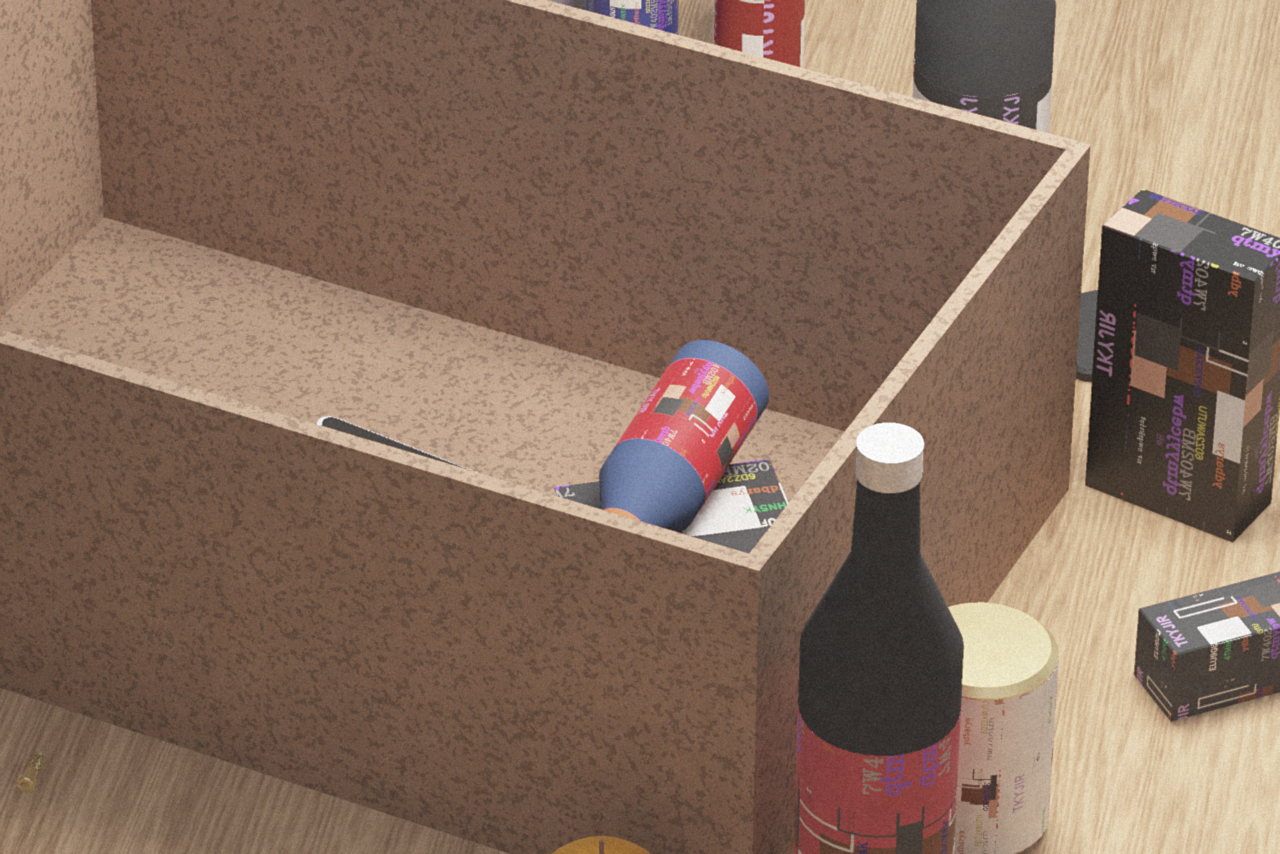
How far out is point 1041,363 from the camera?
2.92 metres

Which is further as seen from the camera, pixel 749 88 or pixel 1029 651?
pixel 749 88

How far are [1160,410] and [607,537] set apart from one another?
0.44 m

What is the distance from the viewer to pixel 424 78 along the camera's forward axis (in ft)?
10.03

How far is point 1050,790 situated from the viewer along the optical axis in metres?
2.78

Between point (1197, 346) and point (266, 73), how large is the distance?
1.793 ft

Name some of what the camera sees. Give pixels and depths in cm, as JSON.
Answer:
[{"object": "bolt", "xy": [31, 773], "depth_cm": 281.3}]

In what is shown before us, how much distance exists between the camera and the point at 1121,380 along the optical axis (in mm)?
2971

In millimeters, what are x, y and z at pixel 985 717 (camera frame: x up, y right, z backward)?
(-139, 166, -2715)

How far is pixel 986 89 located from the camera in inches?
120.27

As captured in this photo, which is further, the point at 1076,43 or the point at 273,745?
the point at 1076,43

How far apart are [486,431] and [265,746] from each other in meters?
0.31

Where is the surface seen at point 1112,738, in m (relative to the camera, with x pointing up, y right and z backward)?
(-0.157, 0.238, -2.852)

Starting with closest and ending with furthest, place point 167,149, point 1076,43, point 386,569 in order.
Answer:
point 386,569, point 167,149, point 1076,43

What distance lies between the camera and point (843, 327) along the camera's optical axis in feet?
9.91

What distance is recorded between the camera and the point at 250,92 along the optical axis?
3120 millimetres

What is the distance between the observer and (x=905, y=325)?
3.00 m

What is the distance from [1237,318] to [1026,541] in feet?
0.56
